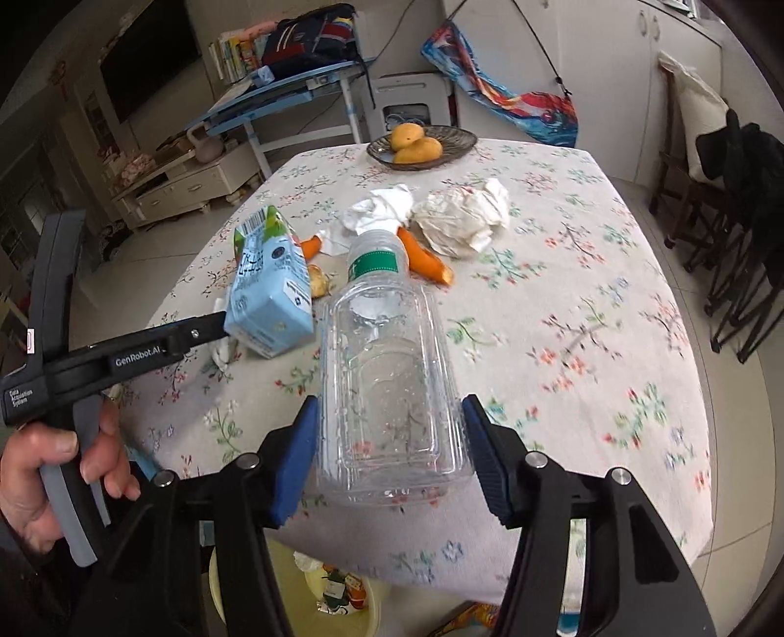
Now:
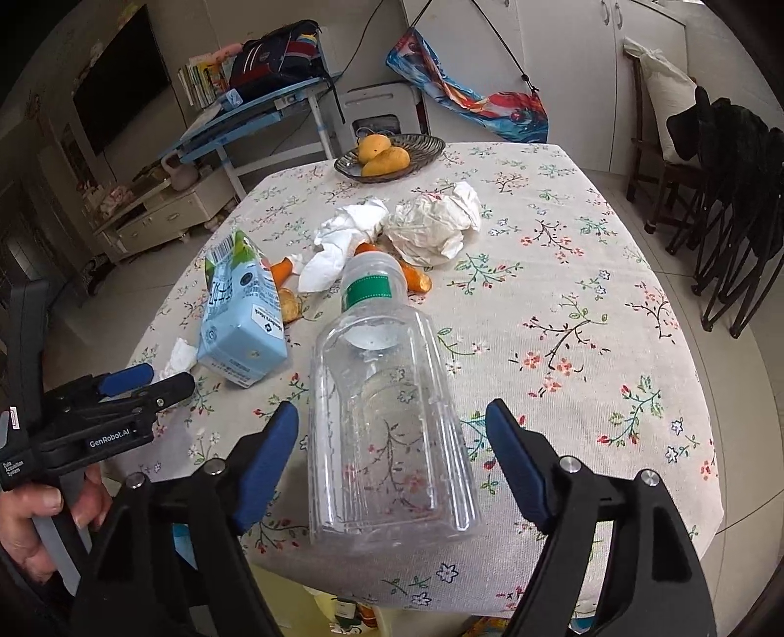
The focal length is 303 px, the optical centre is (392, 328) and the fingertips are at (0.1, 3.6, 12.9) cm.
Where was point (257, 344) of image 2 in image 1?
[285, 316]
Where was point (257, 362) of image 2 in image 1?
[282, 334]
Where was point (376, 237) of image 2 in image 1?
[408, 224]
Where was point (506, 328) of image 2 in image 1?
[526, 323]
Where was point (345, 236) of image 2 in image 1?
[376, 220]
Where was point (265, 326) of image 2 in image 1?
[295, 300]
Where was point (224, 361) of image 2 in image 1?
[251, 331]
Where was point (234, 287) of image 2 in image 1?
[266, 260]
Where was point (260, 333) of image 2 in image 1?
[289, 306]
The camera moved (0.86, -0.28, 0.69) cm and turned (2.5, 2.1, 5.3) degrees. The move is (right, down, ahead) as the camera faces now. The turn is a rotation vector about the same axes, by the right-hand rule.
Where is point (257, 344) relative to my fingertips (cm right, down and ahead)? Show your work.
In image 1: (285, 316)
Lens distortion: too large to triangulate
Depth by eye: about 16.0 cm
Right of the camera: about -7.7 cm
Down from the camera: about 0.9 cm
From the fingertips = (right, down, depth) - fingertips = (-7.7, 0.9, 16.0) - (0.1, 3.6, 12.9) = (-7.8, -2.7, 3.1) cm
If I closed now, would that point be between the fingertips? no
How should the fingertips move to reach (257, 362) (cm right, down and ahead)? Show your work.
In image 1: (282, 334)
Lens distortion: too large to triangulate
Depth by eye: about 16.8 cm
Right of the camera: about -8.1 cm
Down from the camera: about 2.0 cm
From the fingertips = (right, down, depth) - fingertips = (-8.1, 2.0, 16.8) - (0.1, 3.6, 12.9) = (-8.2, -1.6, 3.9) cm
If I closed now, would that point be between the fingertips? no
